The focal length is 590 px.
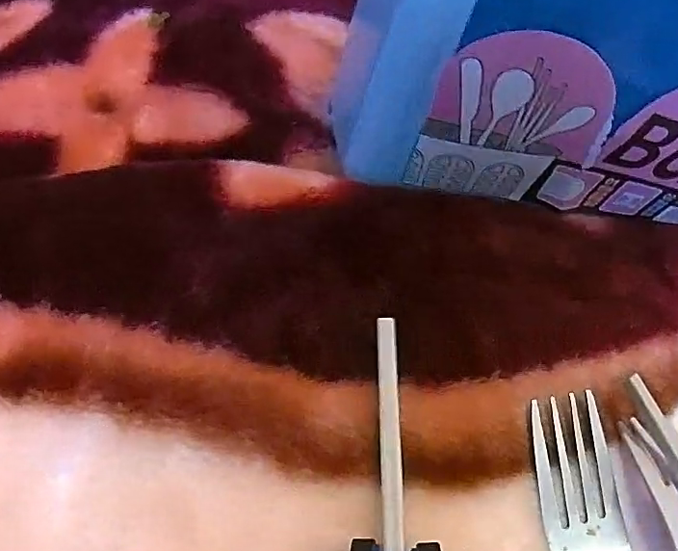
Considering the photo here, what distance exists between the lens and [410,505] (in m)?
0.125

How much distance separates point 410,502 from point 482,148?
0.342ft

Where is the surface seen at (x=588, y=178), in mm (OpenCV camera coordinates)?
(80, -34, 181)

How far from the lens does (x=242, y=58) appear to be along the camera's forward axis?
21.6cm

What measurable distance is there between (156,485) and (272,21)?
189mm

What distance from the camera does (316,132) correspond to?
0.209m

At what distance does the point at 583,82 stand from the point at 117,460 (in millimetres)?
148

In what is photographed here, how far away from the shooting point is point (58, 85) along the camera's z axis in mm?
197

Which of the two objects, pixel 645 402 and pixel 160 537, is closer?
pixel 160 537

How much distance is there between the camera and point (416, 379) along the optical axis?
143mm

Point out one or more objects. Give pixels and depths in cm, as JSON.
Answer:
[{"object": "steel fork", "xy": [584, 516], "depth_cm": 12.9}, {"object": "white chopstick", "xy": [388, 420], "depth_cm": 13.1}, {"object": "blue utensil box", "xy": [569, 64], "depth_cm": 14.0}]

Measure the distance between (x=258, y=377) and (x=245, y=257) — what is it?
3.5 centimetres

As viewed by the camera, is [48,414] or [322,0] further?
[322,0]

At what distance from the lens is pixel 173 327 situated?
0.463 feet

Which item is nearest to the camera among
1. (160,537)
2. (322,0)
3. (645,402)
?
(160,537)

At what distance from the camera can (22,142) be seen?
0.188 m

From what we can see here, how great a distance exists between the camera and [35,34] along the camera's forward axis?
210 millimetres

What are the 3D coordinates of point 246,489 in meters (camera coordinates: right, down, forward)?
(-0.021, 0.045, 0.121)
